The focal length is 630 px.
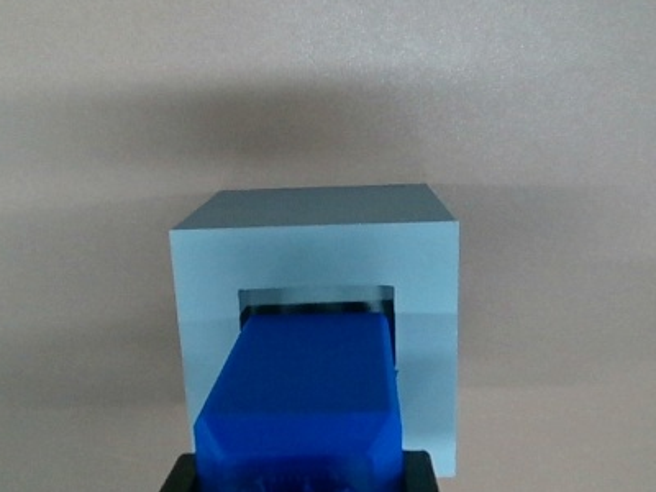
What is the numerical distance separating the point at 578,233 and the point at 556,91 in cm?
6.3

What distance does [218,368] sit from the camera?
21.0 centimetres

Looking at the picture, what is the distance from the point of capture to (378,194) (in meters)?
0.253

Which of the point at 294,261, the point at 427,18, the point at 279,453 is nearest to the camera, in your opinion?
the point at 279,453

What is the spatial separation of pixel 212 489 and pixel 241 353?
47 millimetres

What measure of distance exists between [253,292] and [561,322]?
15.4 centimetres

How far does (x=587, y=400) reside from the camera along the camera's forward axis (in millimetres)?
294

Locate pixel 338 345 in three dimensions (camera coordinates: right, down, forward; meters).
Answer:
(0.003, 0.029, 0.183)

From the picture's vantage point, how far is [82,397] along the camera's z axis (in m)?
0.300

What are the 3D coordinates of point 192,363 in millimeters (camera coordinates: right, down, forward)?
(-45, 39, 210)

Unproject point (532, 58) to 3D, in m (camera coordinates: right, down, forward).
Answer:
(0.085, -0.078, 0.259)

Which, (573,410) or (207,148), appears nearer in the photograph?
(207,148)

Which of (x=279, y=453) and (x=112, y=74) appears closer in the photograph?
(x=279, y=453)

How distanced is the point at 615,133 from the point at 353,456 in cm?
19.7

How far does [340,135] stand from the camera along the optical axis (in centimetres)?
26.9

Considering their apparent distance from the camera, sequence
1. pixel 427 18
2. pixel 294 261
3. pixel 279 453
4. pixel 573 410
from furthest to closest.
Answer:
pixel 573 410 > pixel 427 18 > pixel 294 261 > pixel 279 453

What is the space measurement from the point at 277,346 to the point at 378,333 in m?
0.030

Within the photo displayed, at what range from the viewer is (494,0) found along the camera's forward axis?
0.255 m

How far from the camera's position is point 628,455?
30.0 cm

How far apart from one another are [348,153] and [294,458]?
0.159 metres

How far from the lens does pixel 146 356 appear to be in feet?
0.966

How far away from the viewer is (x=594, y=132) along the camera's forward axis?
0.871 ft

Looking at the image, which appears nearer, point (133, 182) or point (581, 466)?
point (133, 182)
